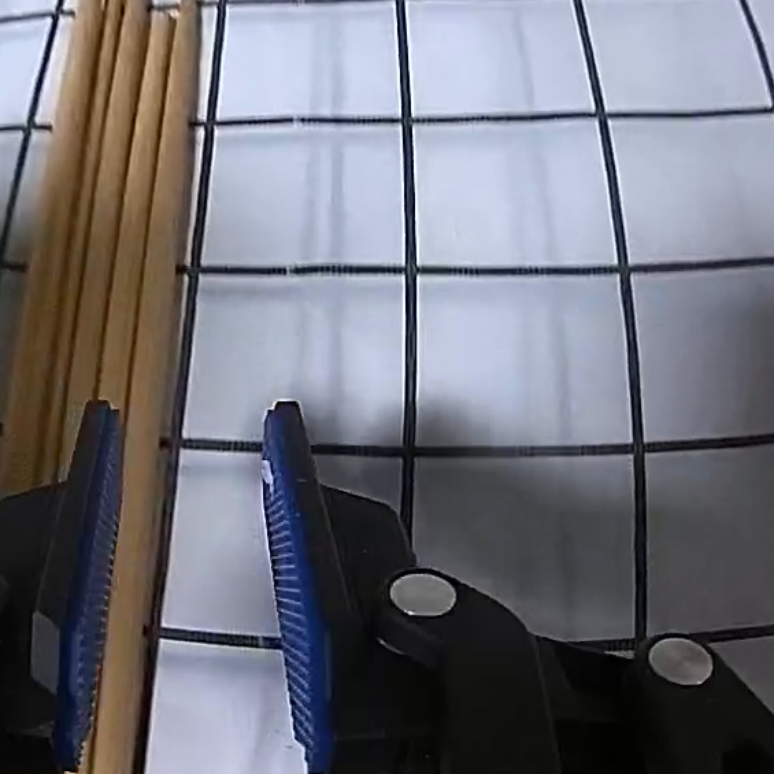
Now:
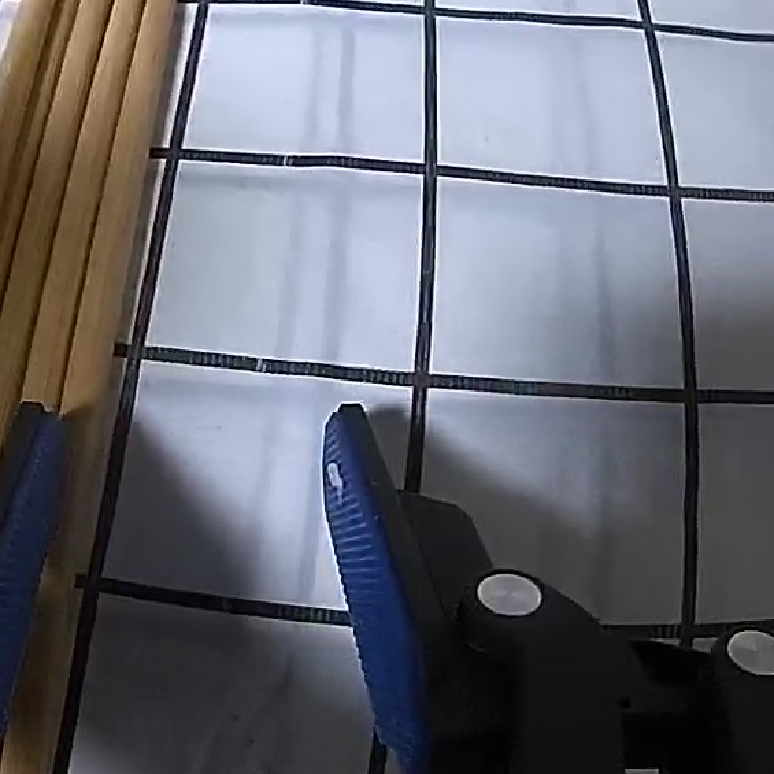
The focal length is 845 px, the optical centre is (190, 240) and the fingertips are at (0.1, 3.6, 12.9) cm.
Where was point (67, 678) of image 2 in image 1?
[139, 707]
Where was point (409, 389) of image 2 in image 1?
[399, 459]
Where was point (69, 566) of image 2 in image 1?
[133, 616]
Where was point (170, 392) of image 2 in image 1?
[206, 475]
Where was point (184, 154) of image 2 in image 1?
[203, 270]
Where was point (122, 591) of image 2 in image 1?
[179, 636]
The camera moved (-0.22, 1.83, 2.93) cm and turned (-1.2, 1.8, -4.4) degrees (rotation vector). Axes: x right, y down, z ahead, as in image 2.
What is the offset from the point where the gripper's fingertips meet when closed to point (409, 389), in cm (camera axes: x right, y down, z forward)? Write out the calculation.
In image 1: (399, 459)
Lens distortion: too large to triangulate
Depth ≈ 12.9 cm
Right of the camera ≈ 3.5 cm
Down from the camera ≈ 2.4 cm
From the fingertips = (right, down, depth) - fingertips = (3.5, 2.4, 12.9) - (0.1, 3.6, 12.9) = (3.4, -1.2, 0.0) cm
Would closing now pinch that exact spot? maybe
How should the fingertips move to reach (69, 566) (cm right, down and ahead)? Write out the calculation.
In image 1: (133, 616)
Lens distortion: too large to triangulate
Depth ≈ 12.3 cm
Right of the camera ≈ -1.9 cm
Down from the camera ≈ 5.0 cm
From the fingertips = (right, down, depth) - fingertips = (-1.9, 5.0, 12.3) - (0.1, 3.6, 12.9) = (-2.0, 1.4, -0.6) cm
Would closing now pinch that exact spot? maybe
